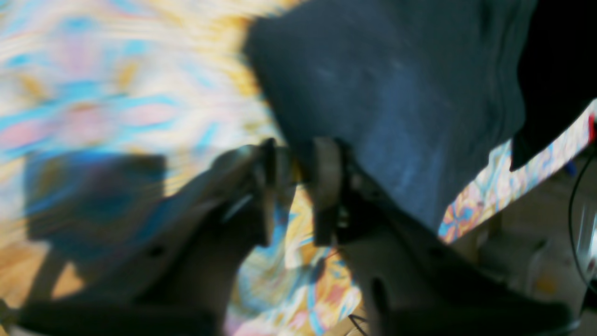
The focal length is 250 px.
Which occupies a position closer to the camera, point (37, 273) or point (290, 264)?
point (37, 273)

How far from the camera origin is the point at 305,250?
155 mm

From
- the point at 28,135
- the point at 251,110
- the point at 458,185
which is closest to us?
the point at 28,135

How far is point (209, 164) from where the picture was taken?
0.119m

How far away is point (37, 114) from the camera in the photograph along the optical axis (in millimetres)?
87

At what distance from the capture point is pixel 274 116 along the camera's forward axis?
0.126 m

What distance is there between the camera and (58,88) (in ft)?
0.293

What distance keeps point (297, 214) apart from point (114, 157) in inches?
3.66

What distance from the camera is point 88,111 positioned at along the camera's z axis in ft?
0.309

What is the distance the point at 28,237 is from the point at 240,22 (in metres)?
0.121

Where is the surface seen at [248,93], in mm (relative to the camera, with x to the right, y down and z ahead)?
(-27, -38, 125)

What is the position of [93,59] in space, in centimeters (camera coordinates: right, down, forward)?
(-7.8, -4.1, 9.3)

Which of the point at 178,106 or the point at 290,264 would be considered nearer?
the point at 178,106

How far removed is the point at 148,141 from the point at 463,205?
270mm

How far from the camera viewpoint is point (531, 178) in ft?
1.090

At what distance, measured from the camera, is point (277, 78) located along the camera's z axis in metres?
0.127

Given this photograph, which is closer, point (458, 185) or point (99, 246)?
point (99, 246)

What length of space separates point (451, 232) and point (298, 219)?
0.573ft

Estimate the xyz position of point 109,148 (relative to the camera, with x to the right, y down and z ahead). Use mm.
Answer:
(-76, -9, 99)

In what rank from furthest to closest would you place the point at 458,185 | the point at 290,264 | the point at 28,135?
the point at 458,185
the point at 290,264
the point at 28,135

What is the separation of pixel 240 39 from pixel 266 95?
2.8cm

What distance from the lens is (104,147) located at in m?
0.098
